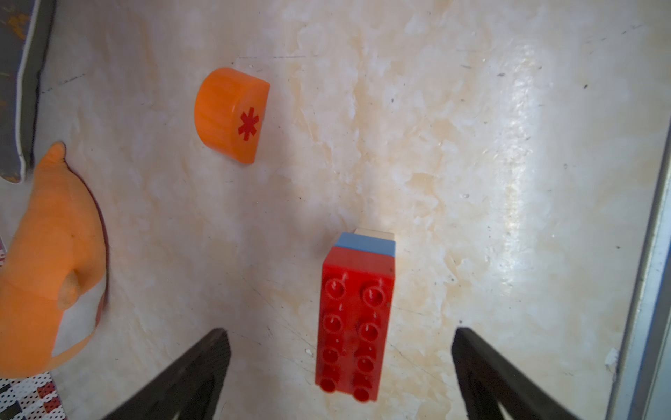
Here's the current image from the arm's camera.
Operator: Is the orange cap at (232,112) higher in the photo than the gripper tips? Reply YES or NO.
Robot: YES
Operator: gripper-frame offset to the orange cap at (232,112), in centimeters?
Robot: left by 7.4 centimeters, up by 6.9 centimeters and forward by 11.0 centimeters
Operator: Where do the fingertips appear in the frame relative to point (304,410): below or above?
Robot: above
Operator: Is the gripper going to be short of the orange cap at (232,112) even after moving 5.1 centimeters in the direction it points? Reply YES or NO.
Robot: YES
